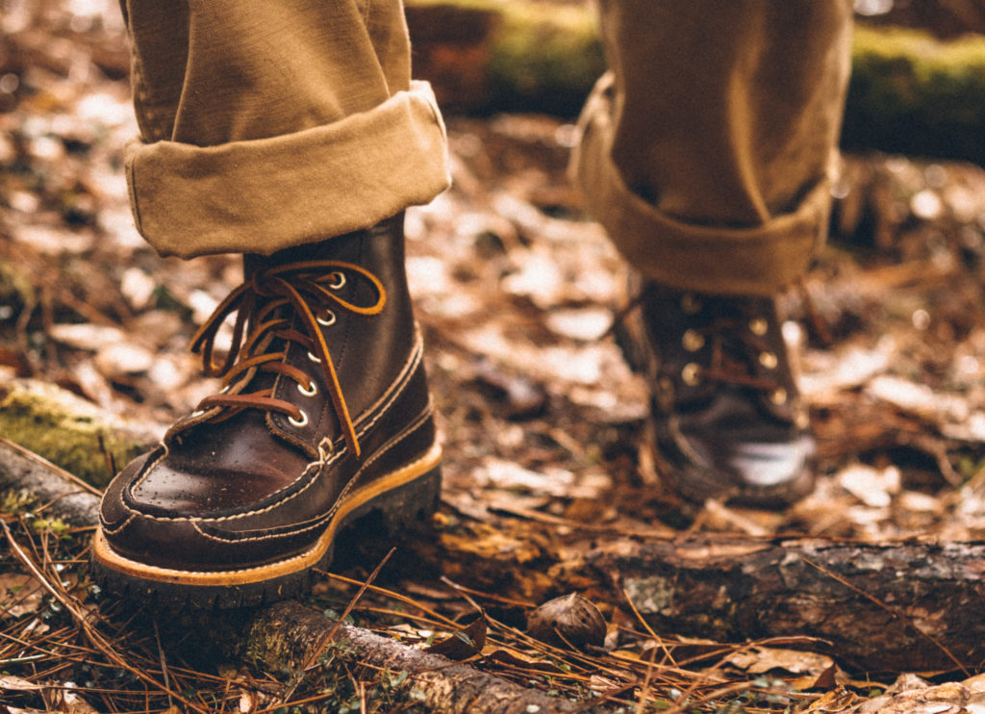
the rolled trouser cuff at (289,179) tip-to-tip length: 0.19 m
the second brown boot at (721,396) physical width: 0.13 m
the tan leather welt at (279,565)–the rolled trouser cuff at (289,179) distance: 0.23 m
